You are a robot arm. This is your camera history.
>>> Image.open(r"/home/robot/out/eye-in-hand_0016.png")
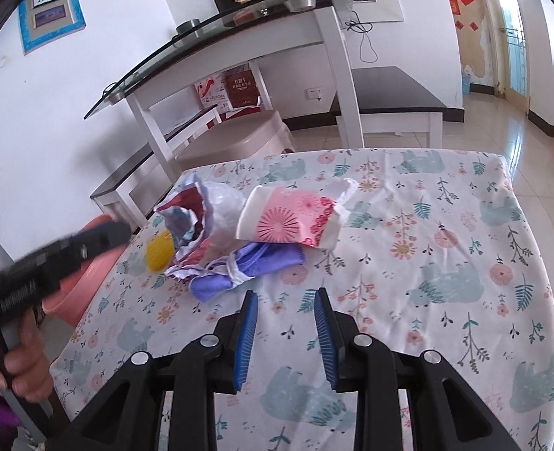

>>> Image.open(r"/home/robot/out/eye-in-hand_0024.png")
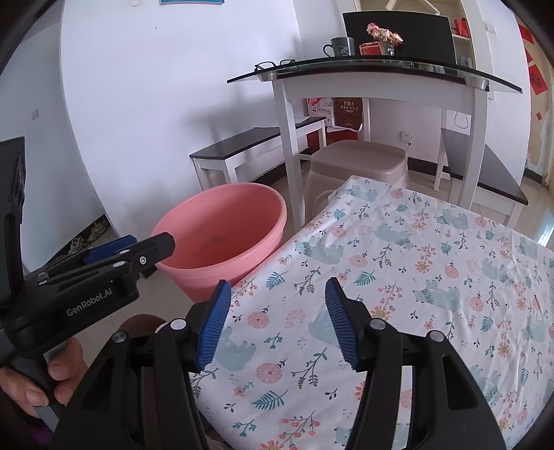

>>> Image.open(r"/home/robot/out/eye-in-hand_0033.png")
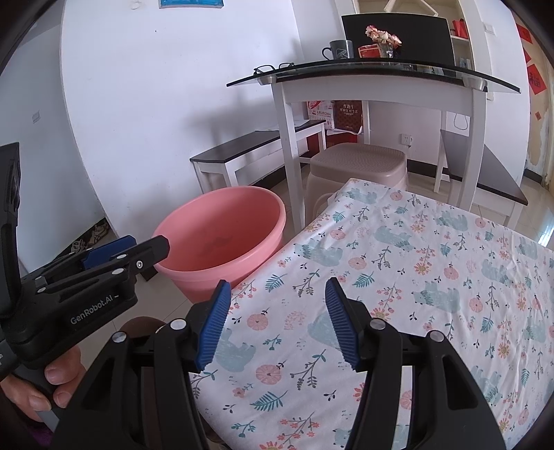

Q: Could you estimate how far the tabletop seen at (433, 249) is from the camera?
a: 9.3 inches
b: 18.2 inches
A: a
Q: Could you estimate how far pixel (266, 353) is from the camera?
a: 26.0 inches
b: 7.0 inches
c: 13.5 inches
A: b
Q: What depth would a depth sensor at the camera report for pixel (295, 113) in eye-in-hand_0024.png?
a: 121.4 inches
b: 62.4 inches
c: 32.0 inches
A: b
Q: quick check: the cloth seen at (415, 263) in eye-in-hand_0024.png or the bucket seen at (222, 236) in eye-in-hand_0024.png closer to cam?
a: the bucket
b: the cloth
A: b
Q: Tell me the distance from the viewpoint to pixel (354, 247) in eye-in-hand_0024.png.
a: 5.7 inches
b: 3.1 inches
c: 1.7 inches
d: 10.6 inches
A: d
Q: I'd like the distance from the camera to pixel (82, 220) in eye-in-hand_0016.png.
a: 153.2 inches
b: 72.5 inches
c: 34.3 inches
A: c
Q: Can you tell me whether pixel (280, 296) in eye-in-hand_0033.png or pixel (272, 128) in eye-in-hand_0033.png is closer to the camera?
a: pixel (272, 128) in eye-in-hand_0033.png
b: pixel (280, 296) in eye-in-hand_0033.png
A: b
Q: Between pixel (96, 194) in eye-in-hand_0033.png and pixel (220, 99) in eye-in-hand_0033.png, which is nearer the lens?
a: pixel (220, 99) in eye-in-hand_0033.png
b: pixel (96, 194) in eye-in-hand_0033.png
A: b
